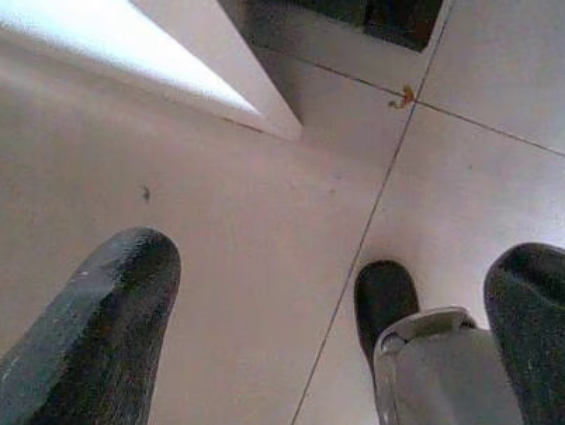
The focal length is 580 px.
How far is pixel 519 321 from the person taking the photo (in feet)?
0.300

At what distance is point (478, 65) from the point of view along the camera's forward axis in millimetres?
603

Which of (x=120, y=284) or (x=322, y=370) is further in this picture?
(x=322, y=370)

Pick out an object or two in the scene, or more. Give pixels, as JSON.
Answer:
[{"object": "pale floor tiles", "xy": [55, 252]}]

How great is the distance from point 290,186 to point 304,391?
23.5cm

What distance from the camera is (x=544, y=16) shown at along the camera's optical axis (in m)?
0.590

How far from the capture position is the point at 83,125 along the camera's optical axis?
0.658 metres

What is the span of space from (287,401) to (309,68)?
37.4 centimetres

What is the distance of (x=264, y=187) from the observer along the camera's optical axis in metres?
0.640

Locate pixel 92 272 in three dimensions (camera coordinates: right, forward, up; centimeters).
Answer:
(-2.7, 8.3, -0.9)

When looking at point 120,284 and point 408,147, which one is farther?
point 408,147

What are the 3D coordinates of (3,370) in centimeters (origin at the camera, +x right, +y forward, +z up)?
(-3.2, 6.5, -1.8)

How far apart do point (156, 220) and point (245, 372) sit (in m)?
0.201

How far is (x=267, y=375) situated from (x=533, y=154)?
0.381 metres

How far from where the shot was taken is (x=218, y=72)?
0.254m

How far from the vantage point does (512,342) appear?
0.095 m

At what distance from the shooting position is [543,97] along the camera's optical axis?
599 mm

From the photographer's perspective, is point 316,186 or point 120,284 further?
point 316,186
